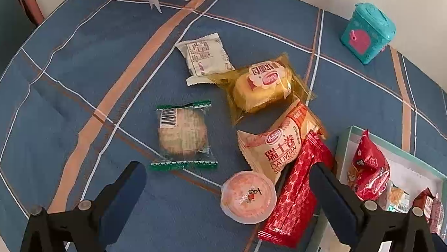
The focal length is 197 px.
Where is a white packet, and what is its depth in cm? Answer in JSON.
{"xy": [206, 57], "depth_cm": 24.1}
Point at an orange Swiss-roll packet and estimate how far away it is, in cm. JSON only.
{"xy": [278, 144], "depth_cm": 17.2}
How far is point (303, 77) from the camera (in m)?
0.253
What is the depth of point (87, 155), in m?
0.188
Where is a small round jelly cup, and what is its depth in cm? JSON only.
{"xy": [248, 197], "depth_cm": 15.5}
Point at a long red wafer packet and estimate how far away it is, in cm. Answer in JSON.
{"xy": [294, 192], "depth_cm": 16.6}
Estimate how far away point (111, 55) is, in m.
0.256
